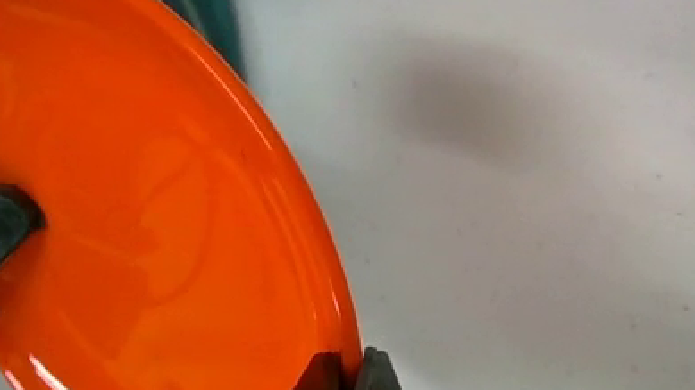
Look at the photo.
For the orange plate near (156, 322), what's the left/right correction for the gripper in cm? Probably 5.7 cm to the left.
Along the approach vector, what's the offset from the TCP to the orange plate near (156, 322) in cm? Roughly 3.5 cm ahead of the tips.
